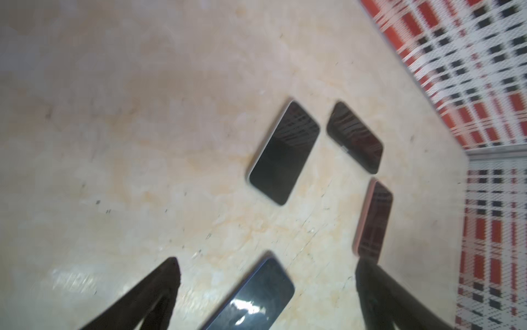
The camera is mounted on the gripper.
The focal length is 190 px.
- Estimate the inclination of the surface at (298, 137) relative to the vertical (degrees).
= 89
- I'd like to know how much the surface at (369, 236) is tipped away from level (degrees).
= 1
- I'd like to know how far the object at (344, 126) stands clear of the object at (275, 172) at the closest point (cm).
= 3
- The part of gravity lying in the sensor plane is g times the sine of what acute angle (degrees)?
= 28
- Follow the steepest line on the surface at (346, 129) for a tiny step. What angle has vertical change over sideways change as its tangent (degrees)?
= 1
